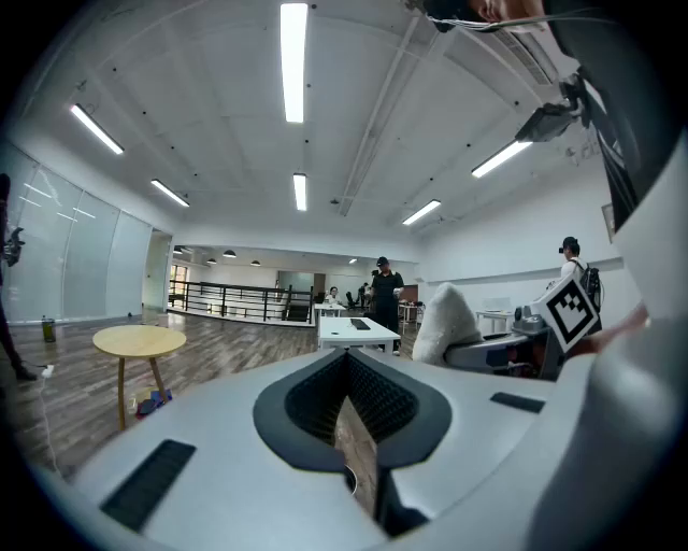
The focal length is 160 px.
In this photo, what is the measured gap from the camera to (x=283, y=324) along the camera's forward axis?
423.1cm

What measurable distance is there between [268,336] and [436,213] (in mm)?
5272

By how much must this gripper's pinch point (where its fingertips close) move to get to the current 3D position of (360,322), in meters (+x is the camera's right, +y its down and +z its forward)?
(0.151, 0.444, 1.494)

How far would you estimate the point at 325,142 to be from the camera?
8.028 feet

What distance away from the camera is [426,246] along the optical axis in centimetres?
520.8

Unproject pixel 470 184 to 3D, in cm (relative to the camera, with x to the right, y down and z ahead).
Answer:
(267.3, -189.4, 271.7)

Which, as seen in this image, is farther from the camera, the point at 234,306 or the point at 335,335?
the point at 234,306

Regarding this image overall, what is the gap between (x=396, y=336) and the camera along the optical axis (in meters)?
1.179

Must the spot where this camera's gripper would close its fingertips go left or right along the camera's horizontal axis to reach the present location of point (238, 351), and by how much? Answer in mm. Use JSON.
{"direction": "left", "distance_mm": 1709}

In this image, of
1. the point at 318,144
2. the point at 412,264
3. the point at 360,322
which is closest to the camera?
the point at 360,322

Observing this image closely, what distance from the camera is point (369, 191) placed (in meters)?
3.706

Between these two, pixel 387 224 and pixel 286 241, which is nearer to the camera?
pixel 286 241

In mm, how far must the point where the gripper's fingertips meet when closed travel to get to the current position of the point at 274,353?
2816

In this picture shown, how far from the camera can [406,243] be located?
525.6 cm

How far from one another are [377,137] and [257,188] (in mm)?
3216

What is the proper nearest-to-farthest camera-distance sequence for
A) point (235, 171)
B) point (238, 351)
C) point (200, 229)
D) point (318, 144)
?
point (238, 351), point (318, 144), point (235, 171), point (200, 229)

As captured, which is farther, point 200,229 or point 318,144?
point 200,229

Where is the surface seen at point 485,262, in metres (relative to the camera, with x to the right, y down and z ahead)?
(3.222, -0.256, 3.062)

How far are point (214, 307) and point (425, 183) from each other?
6797 mm

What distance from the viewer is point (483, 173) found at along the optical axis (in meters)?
1.773

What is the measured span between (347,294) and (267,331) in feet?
9.721

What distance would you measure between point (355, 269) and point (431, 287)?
2687 mm

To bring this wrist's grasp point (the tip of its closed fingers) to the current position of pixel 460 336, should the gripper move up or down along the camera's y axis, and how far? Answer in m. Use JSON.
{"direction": "down", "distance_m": 0.025}

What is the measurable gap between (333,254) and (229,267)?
13.050ft

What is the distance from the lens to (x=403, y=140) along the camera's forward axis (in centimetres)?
217.0

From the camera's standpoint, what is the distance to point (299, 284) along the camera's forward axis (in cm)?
543.3

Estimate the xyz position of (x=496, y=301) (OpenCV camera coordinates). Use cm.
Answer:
(271.4, 51.6, 228.6)
